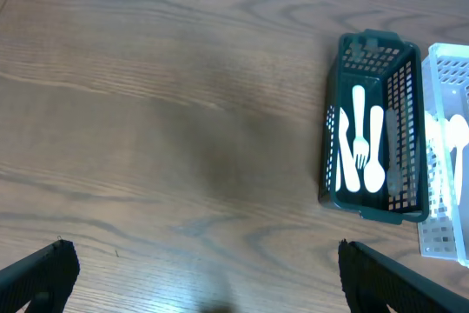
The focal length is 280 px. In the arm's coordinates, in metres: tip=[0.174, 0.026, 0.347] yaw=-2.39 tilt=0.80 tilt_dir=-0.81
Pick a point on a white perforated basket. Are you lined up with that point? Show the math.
White perforated basket: pixel (450, 229)
Going straight down, the gripper lands at: (205, 257)
Error right in the image: about 0.329 m
Error up in the image: about 0.035 m
Image right, in the arm's axes = (cos(yaw), sin(yaw)) = (cos(-2.39), sin(-2.39)) = (-0.731, -0.683)
Image up, in the arm's axes = (-sin(yaw), cos(yaw)) = (0.683, -0.731)
Move = error right * image right + error up * image up = 0.329 * (-0.731, -0.683) + 0.035 * (0.683, -0.731) = (-0.217, -0.250) m
New position = tip + move = (0.174, 0.026) + (-0.217, -0.250) = (-0.043, -0.224) m
Length of the move = sqrt((-0.217)^2 + (-0.250)^2) = 0.331 m
Lined up (within 0.02 m)? 0.331 >= 0.02, so no
